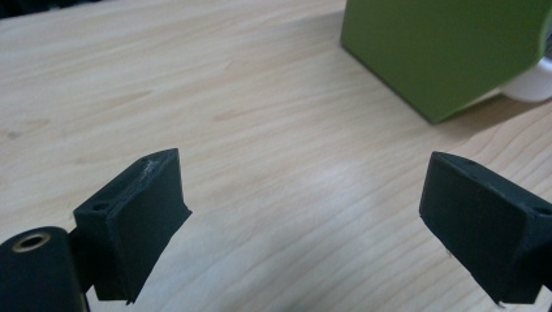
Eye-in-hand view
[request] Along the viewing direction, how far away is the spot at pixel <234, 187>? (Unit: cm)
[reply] Its depth is about 16.5cm.
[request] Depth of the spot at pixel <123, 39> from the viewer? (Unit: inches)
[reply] That's 10.7in.
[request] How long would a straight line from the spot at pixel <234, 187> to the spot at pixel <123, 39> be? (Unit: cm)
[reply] Roughly 20.9cm.
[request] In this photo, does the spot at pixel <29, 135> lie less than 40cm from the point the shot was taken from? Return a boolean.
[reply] true
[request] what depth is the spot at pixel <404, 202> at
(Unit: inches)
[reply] Close to 6.2in.
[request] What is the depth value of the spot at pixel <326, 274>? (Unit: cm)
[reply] 13.4cm.
